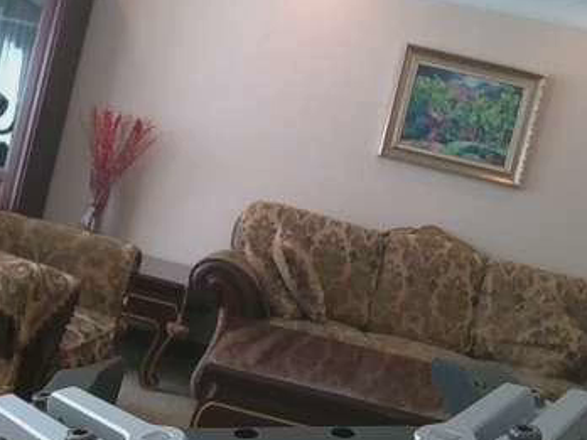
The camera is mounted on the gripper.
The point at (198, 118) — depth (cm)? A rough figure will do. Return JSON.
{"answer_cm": 376}
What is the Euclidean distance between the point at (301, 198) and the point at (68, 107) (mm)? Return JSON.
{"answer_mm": 1433}
